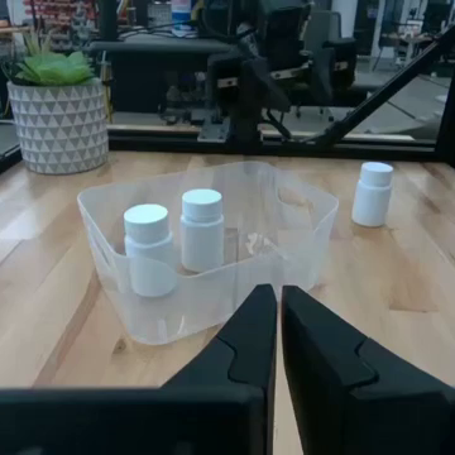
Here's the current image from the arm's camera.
Q1. How far left or right of the fingertips is the white cap near (145, 216)?
A1. left: 3.4 inches

Q2. How far from the camera would you say the bottle near (202, 204) is?
A2. 14.1 inches

Q3. How much more must the gripper move forward for its fingers to be level with the white cap near (145, 216)?
A3. 8.3 inches

Q4. hmm, the bottle near (202, 204)... left of my hand or right?
A4. left

